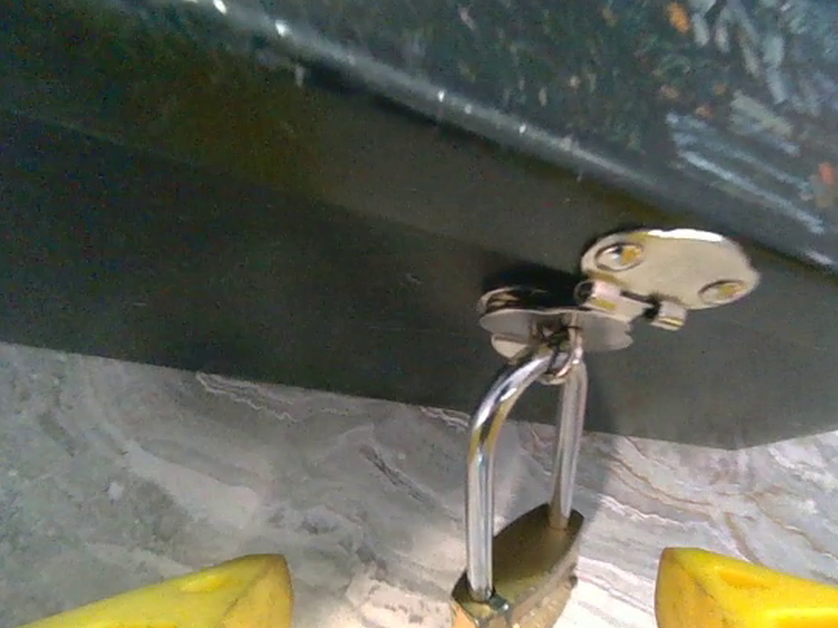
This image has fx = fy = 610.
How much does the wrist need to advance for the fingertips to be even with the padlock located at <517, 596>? Approx. 0.8 cm
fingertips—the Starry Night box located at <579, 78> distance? Approx. 7.2 cm
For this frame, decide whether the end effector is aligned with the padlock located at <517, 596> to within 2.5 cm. Yep
